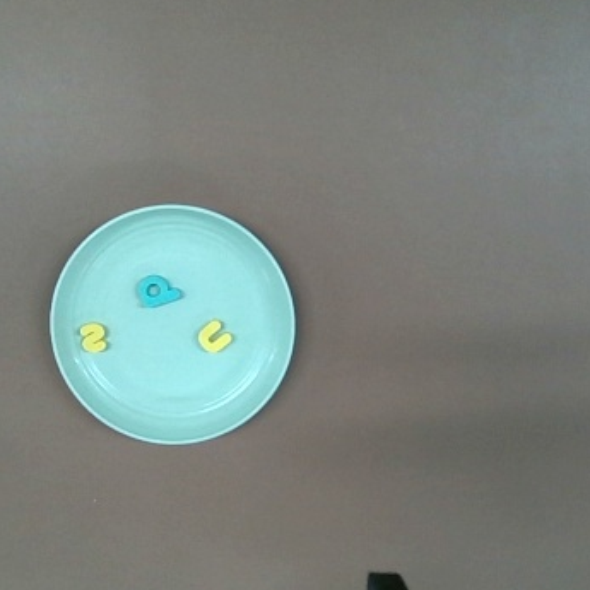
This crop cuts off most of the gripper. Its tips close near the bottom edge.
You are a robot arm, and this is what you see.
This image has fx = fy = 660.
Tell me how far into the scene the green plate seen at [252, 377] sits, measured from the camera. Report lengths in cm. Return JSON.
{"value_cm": 56.3}

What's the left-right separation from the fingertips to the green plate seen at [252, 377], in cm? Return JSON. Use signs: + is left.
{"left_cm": -4.1}

